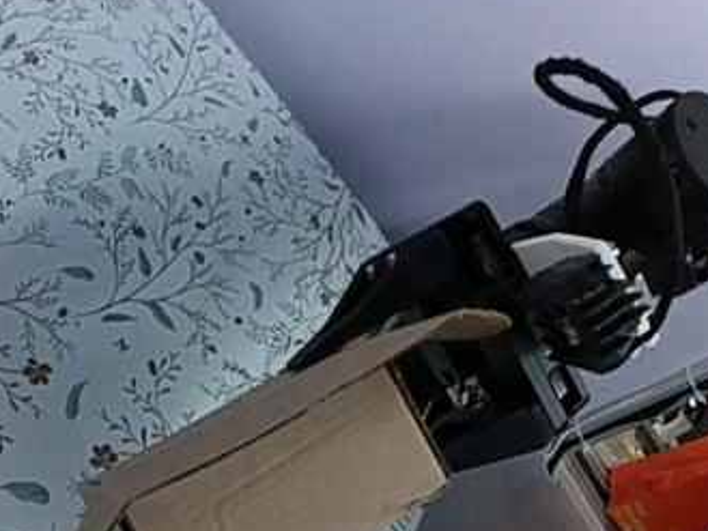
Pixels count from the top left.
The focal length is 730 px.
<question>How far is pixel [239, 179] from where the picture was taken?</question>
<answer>64.8 centimetres</answer>
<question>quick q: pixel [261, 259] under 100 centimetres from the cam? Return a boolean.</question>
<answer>True</answer>
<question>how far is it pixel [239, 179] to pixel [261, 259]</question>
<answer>8.4 centimetres</answer>
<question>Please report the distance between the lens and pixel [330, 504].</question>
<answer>22.8 centimetres</answer>
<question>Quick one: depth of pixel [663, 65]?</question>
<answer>69.5 centimetres</answer>
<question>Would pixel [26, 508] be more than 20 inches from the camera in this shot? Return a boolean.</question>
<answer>False</answer>
